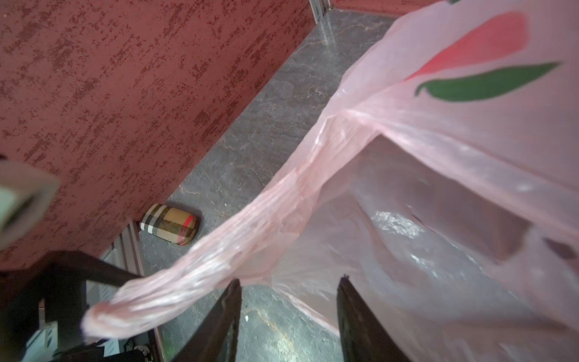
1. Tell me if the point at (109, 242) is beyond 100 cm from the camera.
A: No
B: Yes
A
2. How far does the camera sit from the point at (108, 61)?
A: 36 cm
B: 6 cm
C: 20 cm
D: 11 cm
A
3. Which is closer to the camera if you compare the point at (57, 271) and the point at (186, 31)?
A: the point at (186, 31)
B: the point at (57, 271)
B
